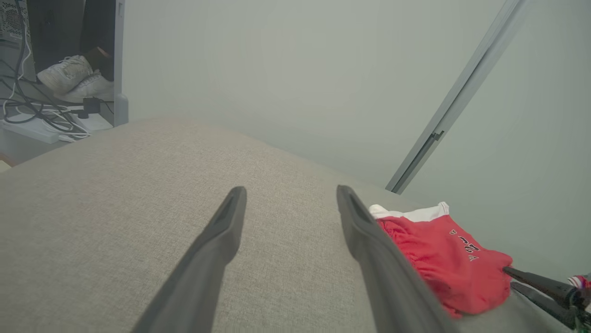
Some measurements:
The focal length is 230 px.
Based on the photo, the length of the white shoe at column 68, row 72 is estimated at 21cm.
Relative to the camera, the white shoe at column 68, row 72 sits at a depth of 96cm.
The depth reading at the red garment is 25cm.
